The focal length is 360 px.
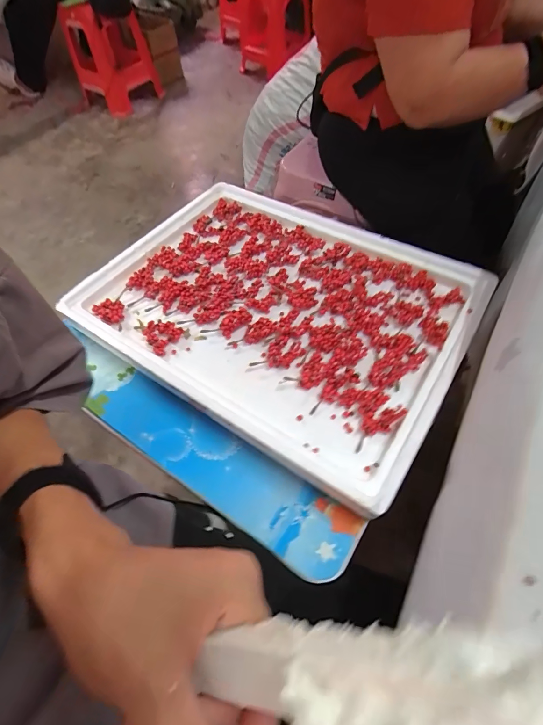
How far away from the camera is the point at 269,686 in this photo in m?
0.130

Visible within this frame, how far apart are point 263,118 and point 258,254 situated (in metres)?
1.044

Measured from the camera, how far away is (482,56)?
1.880 ft

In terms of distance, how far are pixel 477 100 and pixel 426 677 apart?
2.912ft

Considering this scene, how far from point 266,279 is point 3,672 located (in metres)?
0.568

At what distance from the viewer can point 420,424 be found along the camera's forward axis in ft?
1.488

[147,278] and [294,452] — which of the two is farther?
[147,278]

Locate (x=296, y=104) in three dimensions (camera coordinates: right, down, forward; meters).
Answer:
(0.094, -0.975, 1.349)

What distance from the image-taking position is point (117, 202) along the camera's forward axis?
1.799 m

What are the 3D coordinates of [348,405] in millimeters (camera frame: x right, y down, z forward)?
(107, 60, 495)

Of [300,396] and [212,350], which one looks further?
[212,350]

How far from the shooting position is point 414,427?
1.488ft

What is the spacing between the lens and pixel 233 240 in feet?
2.359

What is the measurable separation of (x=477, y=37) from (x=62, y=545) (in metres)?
0.854

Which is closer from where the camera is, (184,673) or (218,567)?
(184,673)

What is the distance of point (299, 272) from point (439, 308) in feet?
0.820

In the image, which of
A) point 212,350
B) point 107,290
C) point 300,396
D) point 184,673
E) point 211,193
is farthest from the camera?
point 211,193

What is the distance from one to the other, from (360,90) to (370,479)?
69.8cm

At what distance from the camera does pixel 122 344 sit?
547 mm

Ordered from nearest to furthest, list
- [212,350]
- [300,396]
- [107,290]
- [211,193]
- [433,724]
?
[433,724] < [300,396] < [212,350] < [107,290] < [211,193]

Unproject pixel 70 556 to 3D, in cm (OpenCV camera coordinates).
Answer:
(-10.0, 9.7, 17.9)

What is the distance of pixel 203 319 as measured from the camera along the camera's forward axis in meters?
0.600

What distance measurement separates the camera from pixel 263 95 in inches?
55.73
